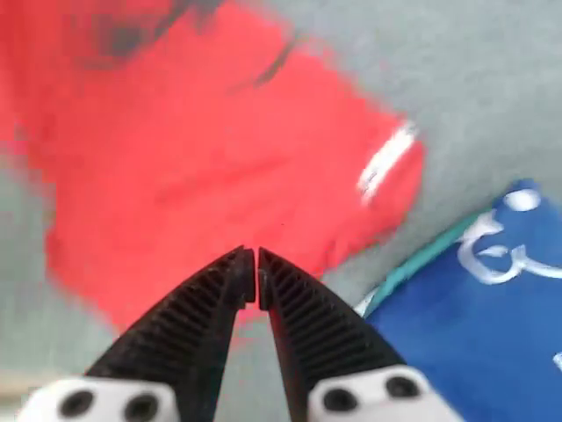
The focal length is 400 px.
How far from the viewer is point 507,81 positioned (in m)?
0.225

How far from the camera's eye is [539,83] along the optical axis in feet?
0.746

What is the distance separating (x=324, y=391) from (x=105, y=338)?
0.717 feet

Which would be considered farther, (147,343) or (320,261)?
(320,261)

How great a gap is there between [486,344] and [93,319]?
22.1 centimetres

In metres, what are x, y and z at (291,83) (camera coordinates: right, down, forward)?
(0.008, -0.066, 0.215)

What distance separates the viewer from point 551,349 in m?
0.194

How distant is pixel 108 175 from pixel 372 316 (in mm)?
162

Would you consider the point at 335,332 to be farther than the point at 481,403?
No

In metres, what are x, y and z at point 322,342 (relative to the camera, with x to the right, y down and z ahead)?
(0.011, 0.031, 0.093)

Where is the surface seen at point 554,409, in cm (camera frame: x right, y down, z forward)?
(13.7, 10.0, 19.5)

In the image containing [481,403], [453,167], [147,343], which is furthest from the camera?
[453,167]

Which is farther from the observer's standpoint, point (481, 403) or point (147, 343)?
point (481, 403)

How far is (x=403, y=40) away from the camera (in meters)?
0.214

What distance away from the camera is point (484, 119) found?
0.757 ft

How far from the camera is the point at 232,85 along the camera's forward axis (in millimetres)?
213

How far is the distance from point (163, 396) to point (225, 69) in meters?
0.173

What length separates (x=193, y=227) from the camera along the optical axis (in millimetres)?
233

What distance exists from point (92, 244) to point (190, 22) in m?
0.134

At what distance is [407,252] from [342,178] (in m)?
0.066

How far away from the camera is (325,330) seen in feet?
0.317

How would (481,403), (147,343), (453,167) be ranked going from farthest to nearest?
(453,167), (481,403), (147,343)

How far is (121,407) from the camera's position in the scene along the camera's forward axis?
71 millimetres
